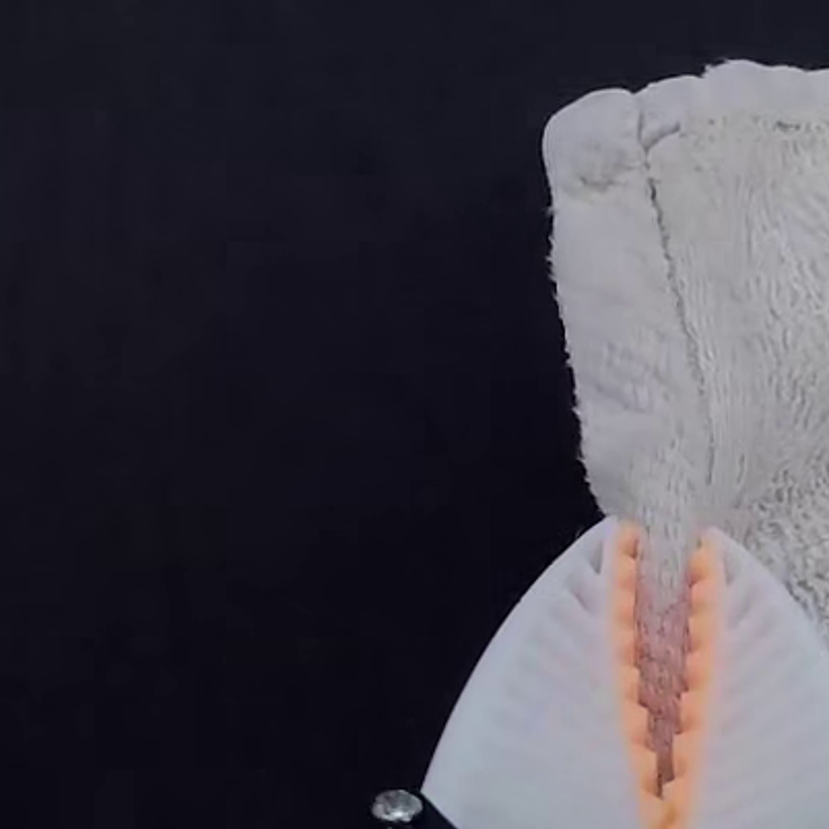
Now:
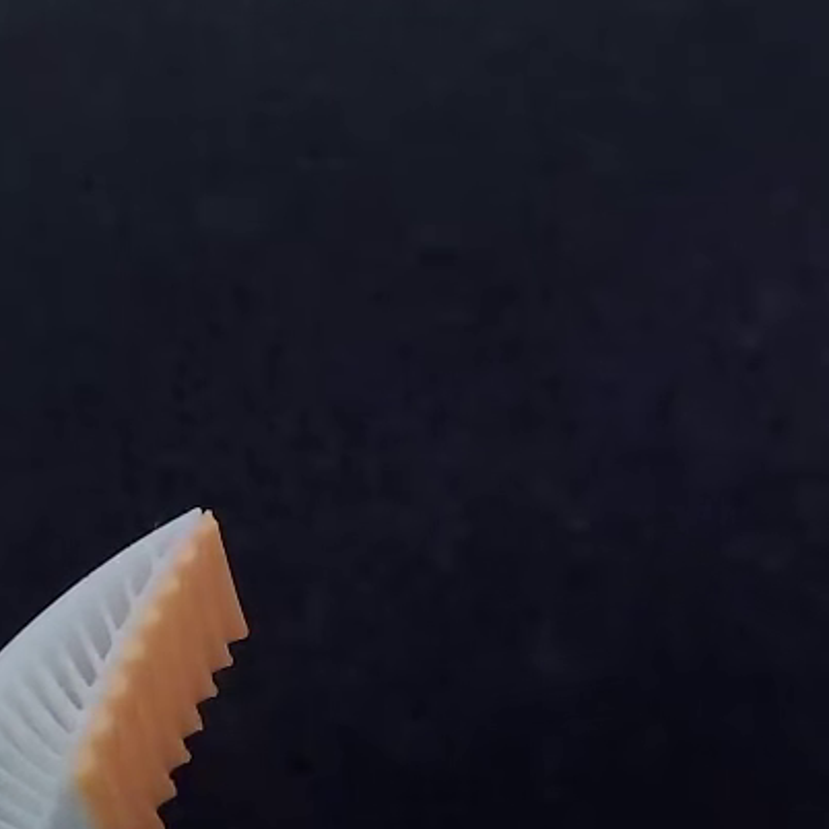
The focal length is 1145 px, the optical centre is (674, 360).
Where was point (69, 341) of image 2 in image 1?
out of view
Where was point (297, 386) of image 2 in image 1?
[87, 432]
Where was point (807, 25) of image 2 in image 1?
out of view
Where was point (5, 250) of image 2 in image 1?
out of view
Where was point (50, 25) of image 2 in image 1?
out of view
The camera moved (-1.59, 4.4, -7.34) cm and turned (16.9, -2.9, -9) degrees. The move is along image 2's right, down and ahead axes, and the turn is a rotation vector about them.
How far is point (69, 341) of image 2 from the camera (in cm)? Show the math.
Match in image 1: out of view, so can't triangulate
Estimated depth: about 25.3 cm
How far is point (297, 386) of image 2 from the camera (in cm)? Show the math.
Match in image 1: (87, 432)
Lens distortion: too large to triangulate
Estimated depth: about 25.1 cm
